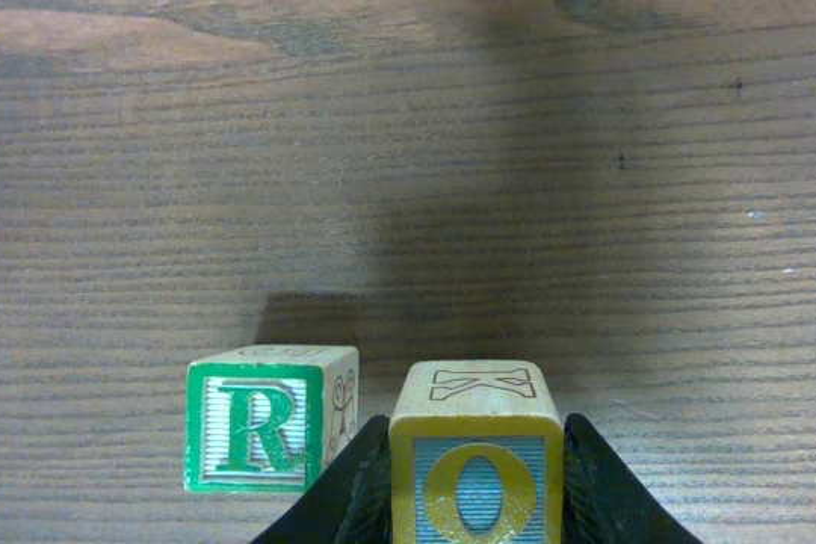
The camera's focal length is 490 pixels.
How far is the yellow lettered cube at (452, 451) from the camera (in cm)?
8.1
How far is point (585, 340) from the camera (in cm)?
13.2
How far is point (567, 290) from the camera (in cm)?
13.3
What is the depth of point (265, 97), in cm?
13.6
